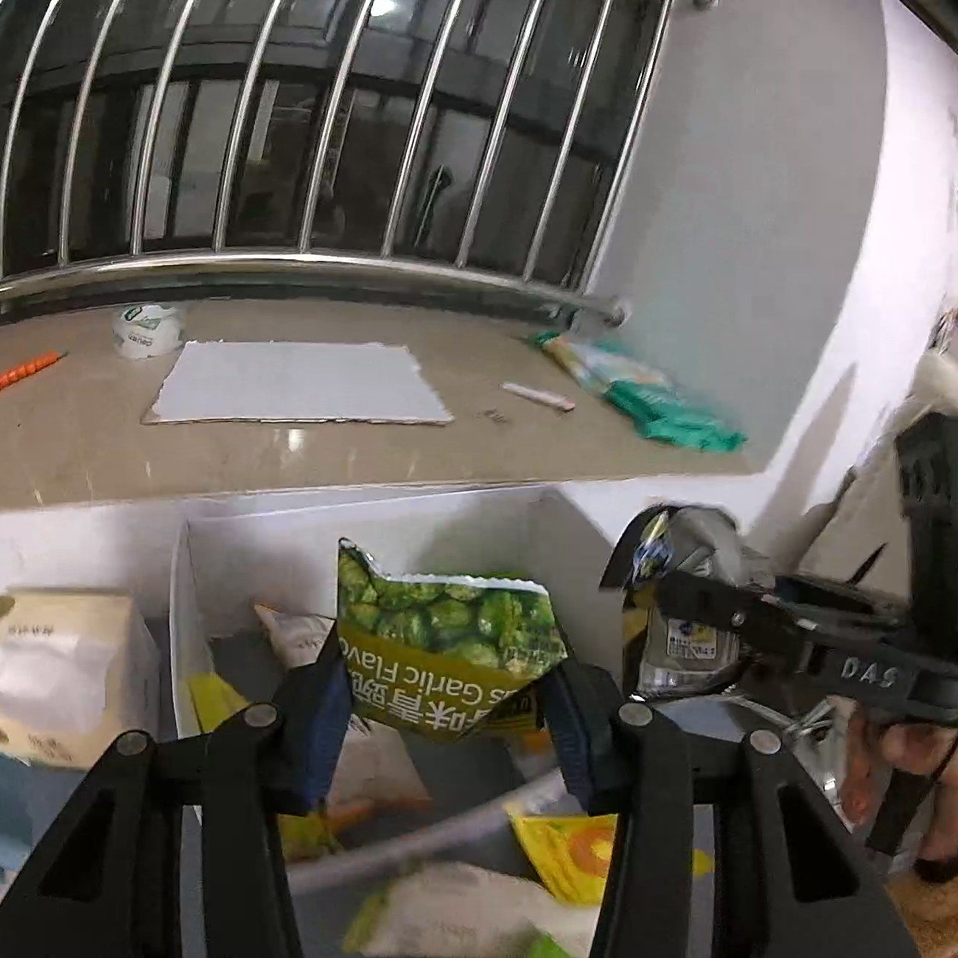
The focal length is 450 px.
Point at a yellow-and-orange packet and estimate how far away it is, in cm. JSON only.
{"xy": [568, 848], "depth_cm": 21.9}
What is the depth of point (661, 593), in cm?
16.4
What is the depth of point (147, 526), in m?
0.250
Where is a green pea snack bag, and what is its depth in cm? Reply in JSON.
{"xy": [450, 642], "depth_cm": 9.3}
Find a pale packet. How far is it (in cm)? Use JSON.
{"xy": [303, 638], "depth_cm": 27.6}
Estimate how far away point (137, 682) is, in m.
0.215
